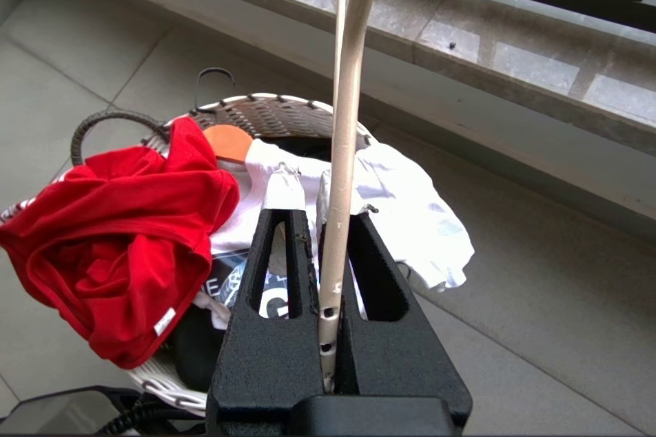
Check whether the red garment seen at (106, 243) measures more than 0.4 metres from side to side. No.
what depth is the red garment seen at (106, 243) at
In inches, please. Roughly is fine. Roughly 17 inches.
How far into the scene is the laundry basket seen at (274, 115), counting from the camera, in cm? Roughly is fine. Roughly 53 centimetres.
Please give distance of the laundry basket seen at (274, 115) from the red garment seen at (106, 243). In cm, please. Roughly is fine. Roughly 23 centimetres.
